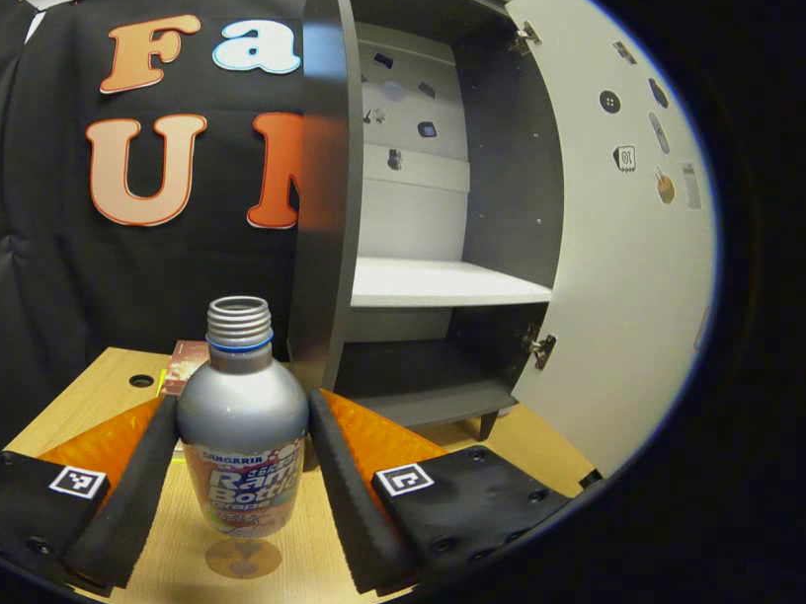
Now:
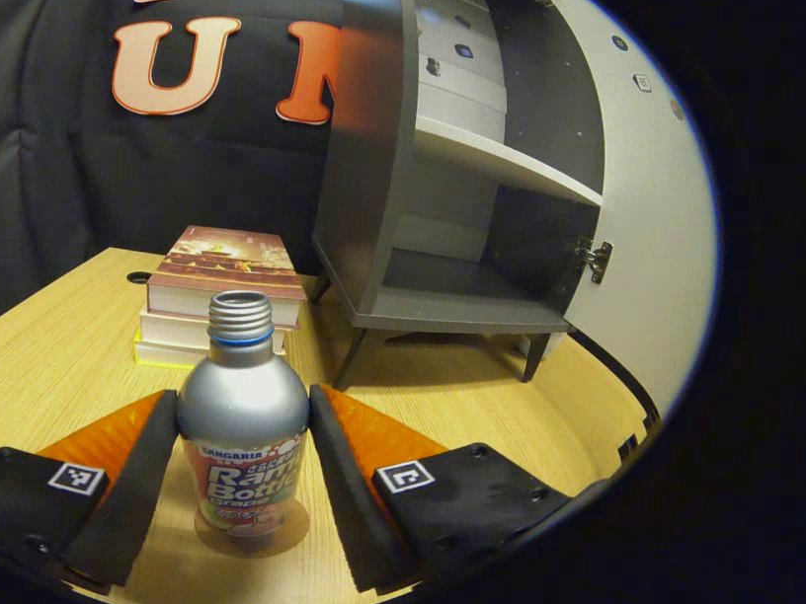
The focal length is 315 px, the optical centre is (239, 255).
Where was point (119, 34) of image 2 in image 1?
[90, 132]
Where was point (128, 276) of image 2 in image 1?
[131, 380]
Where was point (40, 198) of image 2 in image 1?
[39, 299]
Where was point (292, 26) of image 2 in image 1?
[257, 120]
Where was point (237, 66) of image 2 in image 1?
[207, 171]
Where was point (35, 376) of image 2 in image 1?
hidden
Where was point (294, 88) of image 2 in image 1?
[263, 192]
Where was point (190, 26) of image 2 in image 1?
[157, 126]
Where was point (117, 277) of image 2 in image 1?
[121, 381]
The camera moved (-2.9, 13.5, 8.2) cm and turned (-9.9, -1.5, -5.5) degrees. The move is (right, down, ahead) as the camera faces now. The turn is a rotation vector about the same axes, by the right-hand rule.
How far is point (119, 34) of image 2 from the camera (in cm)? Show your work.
Match in image 1: (90, 132)
Lens distortion: too large to triangulate
Depth by eye ~ 59.1 cm
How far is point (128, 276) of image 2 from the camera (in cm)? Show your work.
Match in image 1: (131, 380)
Lens distortion: too large to triangulate
Depth by eye ~ 61.4 cm
